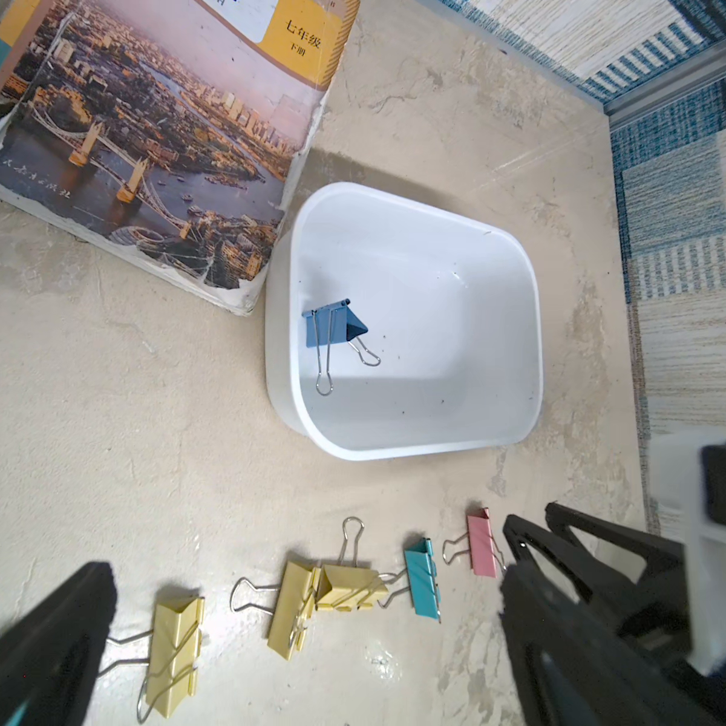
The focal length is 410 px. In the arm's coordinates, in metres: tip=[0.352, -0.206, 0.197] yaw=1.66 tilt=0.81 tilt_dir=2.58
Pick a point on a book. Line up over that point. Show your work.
Book: pixel (131, 117)
Where the gripper would land: (153, 482)
Gap right in the picture ~ -0.027 m
Gap up in the picture ~ 0.199 m
Picture right, in the arm's axes = (cos(yaw), sin(yaw)) = (cos(1.66), sin(1.66)) = (-0.089, 0.996)
Picture up, in the arm's axes = (-sin(yaw), cos(yaw)) = (-0.996, -0.089)
Move = gap right * picture right + gap up * picture up = -0.027 * (-0.089, 0.996) + 0.199 * (-0.996, -0.089) = (-0.196, -0.045) m
Goal = tip + move = (0.352, -0.206) + (-0.196, -0.045) = (0.156, -0.251) m
Length of the move = sqrt((-0.196)**2 + (-0.045)**2) = 0.201 m
Lined up to begin with (within 0.02 m)? 0.201 >= 0.02, so no
